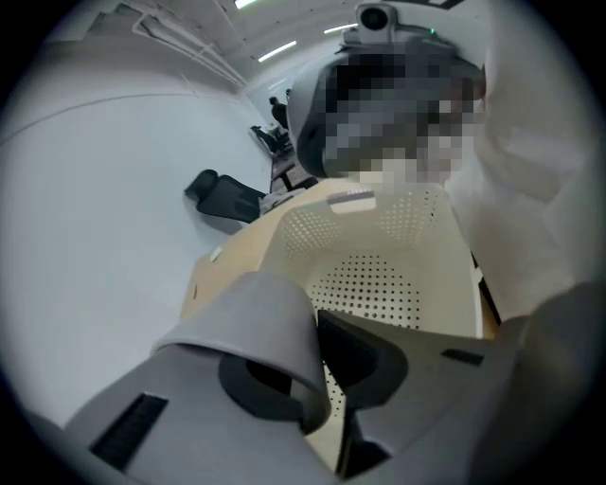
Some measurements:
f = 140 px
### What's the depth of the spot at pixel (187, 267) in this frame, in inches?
27.7 inches.

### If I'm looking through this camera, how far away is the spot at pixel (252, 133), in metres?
2.920 metres.

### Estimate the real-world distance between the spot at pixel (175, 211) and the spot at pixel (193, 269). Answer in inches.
16.1 inches.

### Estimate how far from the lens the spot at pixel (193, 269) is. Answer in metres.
0.724 metres.

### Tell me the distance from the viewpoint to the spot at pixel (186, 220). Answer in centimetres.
80.6 centimetres.

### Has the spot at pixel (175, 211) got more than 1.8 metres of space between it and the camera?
No.

